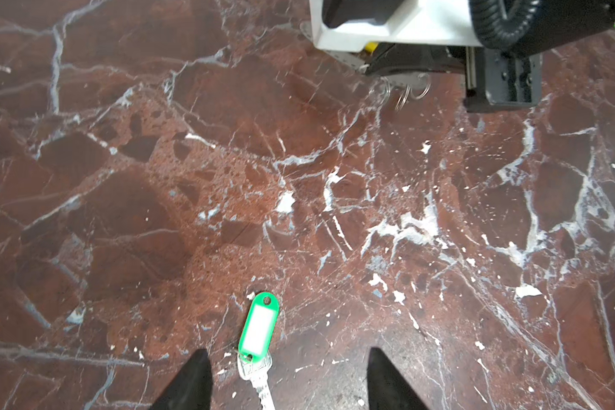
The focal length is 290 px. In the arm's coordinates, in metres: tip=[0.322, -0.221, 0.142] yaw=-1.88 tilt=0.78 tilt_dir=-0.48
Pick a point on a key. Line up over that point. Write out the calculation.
Key: at (251, 371)
Spot straight below the gripper: (256, 326)
Offset right in the image ≈ -0.002 m
Offset up in the image ≈ -0.029 m
Image right, in the arm's axes = (cos(yaw), sin(yaw)) = (cos(-1.88), sin(-1.88)) = (-0.304, -0.953)
Image up, in the arm's axes = (-sin(yaw), cos(yaw)) = (0.953, -0.304)
Move = offset right * image right + offset up * image up = -0.002 * (-0.304, -0.953) + (-0.029) * (0.953, -0.304) = (-0.027, 0.011) m
Target = tip + move = (0.322, -0.221) + (-0.027, 0.011) = (0.295, -0.210) m
Distance to move = sqrt((-0.027)^2 + 0.011^2) = 0.029 m
Lined up already (within 0.02 m)? 0.029 >= 0.02, so no
